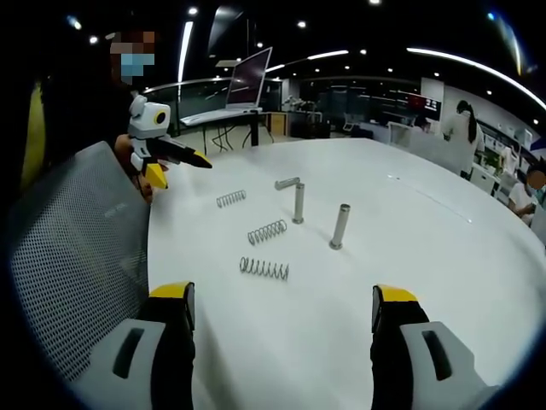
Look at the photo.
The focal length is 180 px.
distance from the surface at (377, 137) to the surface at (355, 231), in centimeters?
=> Around 449.6cm
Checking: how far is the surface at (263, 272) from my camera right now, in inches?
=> Around 7.2in
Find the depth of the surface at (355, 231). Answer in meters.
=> Around 0.242m
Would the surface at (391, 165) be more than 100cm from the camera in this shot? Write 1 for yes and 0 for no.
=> 0
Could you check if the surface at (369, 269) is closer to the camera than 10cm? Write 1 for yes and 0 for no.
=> 0
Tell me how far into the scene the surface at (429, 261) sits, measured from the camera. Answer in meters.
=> Around 0.179m
